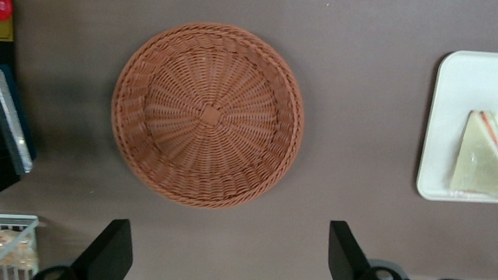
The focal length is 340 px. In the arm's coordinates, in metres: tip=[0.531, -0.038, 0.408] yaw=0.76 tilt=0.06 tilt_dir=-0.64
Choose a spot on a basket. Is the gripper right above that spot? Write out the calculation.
Basket: pixel (208, 110)
Where the gripper would land: (246, 96)
Gap right in the picture ≈ -0.063 m
Gap up in the picture ≈ -0.023 m
Picture right, in the arm's axes = (cos(yaw), sin(yaw)) = (cos(0.76), sin(0.76)) = (0.725, 0.689)
Picture up, in the arm's axes = (-sin(yaw), cos(yaw)) = (-0.689, 0.725)
Move = gap right * picture right + gap up * picture up = -0.063 * (0.725, 0.689) + (-0.023) * (-0.689, 0.725) = (-0.030, -0.060) m
New position = tip + move = (0.531, -0.038) + (-0.030, -0.060) = (0.501, -0.098) m
Length of the move = sqrt((-0.030)^2 + (-0.060)^2) = 0.067 m
Lined up (within 0.02 m)? 0.067 >= 0.02, so no
